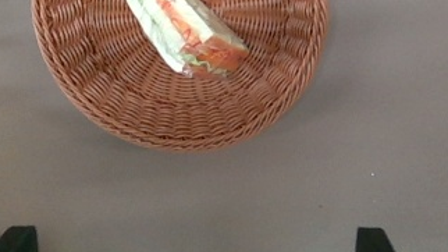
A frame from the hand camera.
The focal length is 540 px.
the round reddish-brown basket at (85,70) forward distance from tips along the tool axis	41.3 cm
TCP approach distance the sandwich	32.8 cm
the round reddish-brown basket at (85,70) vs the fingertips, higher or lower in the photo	higher
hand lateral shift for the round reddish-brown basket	15.2 cm to the left
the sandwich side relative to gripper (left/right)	left
